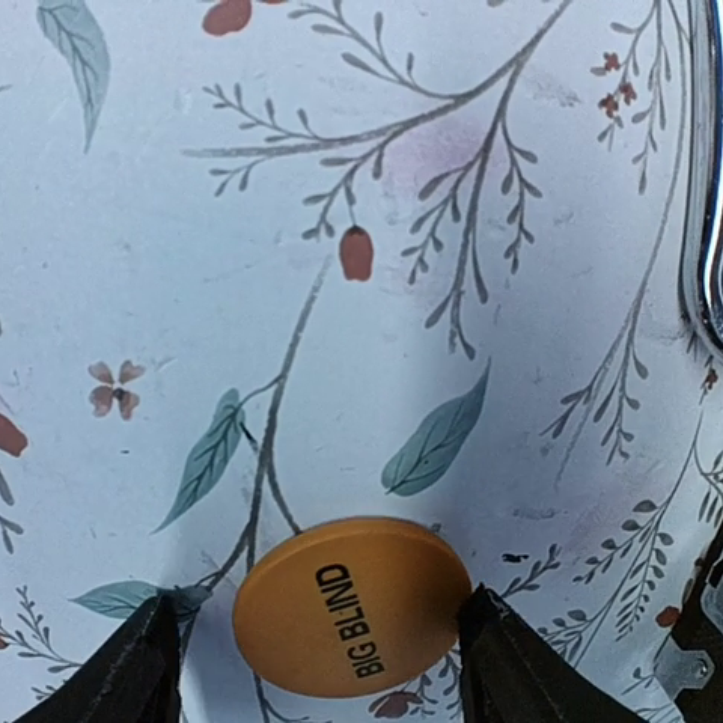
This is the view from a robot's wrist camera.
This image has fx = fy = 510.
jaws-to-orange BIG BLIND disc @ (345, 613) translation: right 0.005 m / up 0.003 m / back 0.000 m
